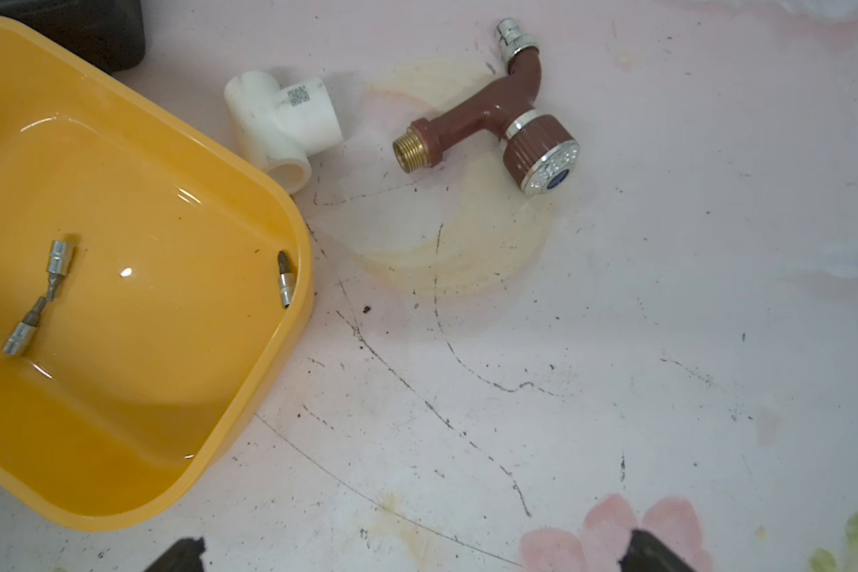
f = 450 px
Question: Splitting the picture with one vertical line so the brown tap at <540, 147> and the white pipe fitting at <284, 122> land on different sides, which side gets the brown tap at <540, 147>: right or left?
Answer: right

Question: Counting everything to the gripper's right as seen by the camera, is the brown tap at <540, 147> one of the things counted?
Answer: yes

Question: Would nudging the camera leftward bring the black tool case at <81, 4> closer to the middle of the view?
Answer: yes

